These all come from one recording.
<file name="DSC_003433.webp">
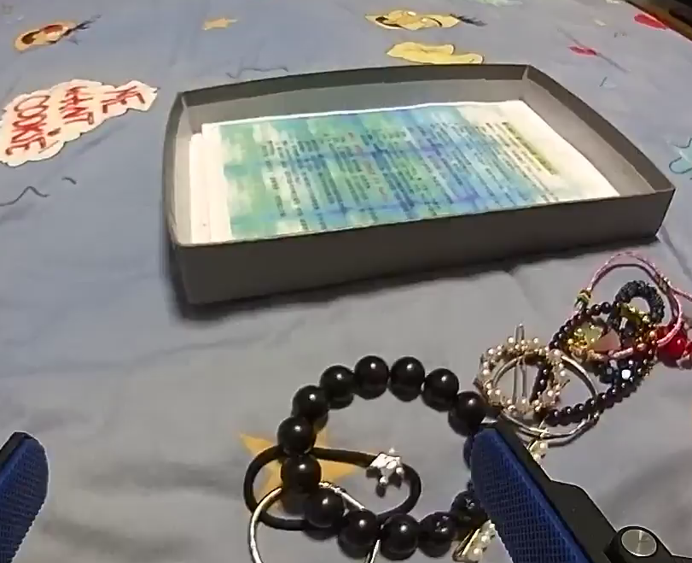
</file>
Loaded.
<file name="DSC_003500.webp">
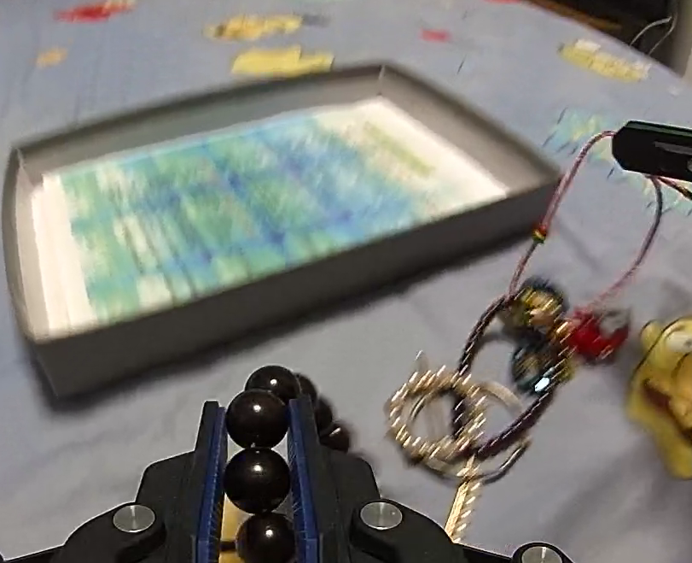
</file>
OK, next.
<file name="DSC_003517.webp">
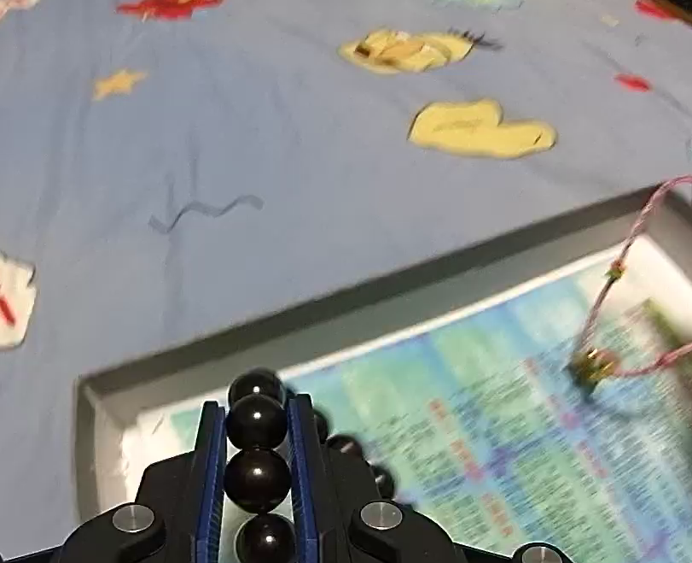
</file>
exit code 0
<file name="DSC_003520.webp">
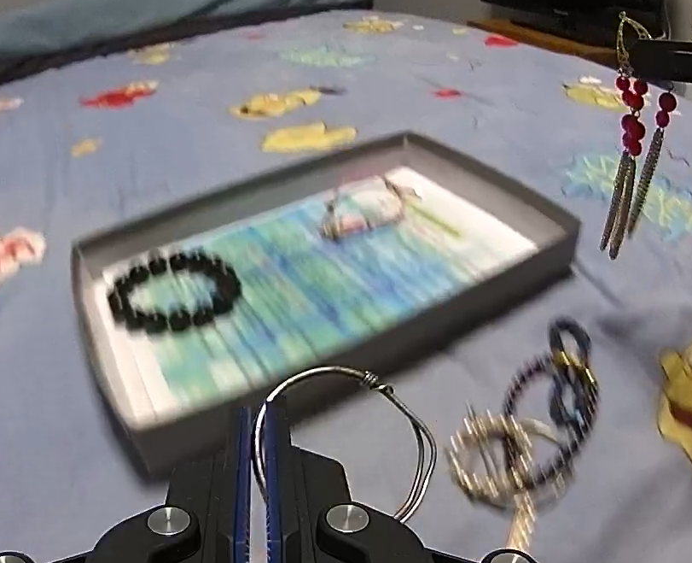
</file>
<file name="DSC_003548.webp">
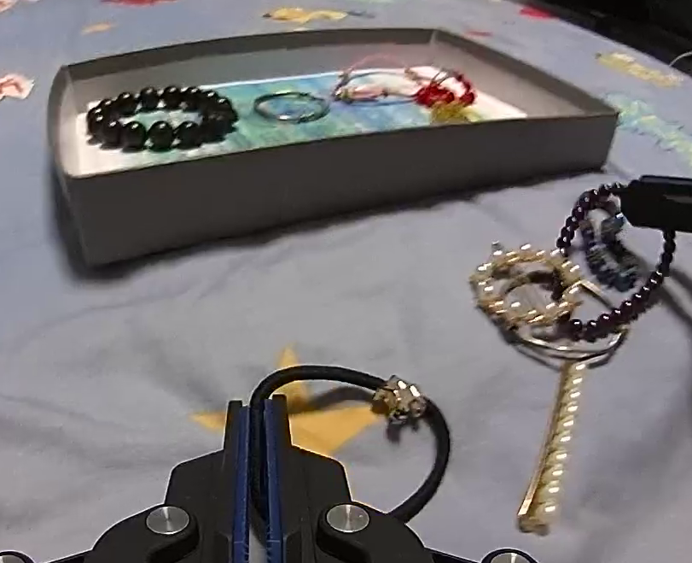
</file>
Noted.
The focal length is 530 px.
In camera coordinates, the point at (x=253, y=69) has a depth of 34.7 centimetres.
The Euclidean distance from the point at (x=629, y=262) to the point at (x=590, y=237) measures 2.1 centimetres.
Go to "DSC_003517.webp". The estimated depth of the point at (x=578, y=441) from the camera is 18.5 centimetres.
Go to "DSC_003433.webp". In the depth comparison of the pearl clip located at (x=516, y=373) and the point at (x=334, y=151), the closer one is the pearl clip located at (x=516, y=373).
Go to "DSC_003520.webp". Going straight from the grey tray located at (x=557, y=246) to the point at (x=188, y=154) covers 38.0 centimetres.
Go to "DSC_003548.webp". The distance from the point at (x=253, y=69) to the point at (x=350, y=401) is 28.2 centimetres.
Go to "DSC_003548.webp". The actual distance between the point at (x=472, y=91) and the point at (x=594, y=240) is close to 17.9 centimetres.
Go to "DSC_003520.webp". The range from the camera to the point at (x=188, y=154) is 52.1 centimetres.
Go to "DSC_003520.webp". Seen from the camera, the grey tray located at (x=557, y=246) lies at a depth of 31.1 centimetres.
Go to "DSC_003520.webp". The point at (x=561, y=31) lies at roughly 147.3 centimetres from the camera.
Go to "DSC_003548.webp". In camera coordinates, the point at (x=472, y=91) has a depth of 34.9 centimetres.
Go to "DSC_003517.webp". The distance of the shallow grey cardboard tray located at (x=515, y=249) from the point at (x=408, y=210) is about 6.9 centimetres.
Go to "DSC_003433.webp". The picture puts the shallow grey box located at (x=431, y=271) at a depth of 26.7 centimetres.
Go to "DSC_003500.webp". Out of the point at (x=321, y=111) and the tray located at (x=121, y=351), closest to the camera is the tray located at (x=121, y=351).
